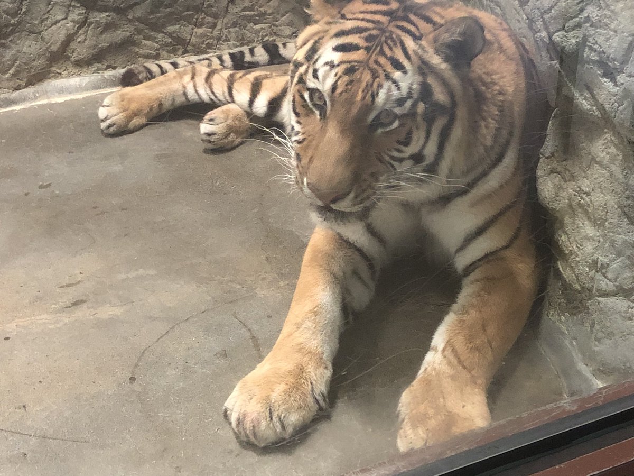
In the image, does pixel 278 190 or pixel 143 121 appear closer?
pixel 278 190

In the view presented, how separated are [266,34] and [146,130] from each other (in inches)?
24.9

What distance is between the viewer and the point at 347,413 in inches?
41.4

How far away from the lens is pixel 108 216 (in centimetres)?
163

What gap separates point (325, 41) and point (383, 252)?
0.50 metres

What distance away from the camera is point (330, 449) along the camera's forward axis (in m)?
0.98

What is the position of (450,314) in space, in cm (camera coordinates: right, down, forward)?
(28, 16, 119)

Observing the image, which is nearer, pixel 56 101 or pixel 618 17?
pixel 618 17

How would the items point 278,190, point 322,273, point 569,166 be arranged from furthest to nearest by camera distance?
point 278,190
point 322,273
point 569,166

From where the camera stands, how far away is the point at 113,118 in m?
1.95

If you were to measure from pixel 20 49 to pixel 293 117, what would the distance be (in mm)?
1485

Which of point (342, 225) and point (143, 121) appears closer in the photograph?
point (342, 225)

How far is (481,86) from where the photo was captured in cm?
105

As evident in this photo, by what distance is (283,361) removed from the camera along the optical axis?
115cm

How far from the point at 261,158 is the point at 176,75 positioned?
546 mm

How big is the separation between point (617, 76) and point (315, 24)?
1.80 ft

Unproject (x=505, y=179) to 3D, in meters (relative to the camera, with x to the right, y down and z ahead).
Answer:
(0.40, -0.12, 1.19)

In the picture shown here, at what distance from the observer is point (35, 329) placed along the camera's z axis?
1296 millimetres

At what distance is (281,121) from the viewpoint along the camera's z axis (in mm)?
1479

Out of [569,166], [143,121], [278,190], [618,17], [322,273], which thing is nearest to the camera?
[618,17]

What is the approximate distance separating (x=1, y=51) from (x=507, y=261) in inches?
76.2

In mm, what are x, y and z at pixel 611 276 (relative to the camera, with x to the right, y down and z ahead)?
(550, 72, 1062)

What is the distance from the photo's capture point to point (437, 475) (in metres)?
0.78
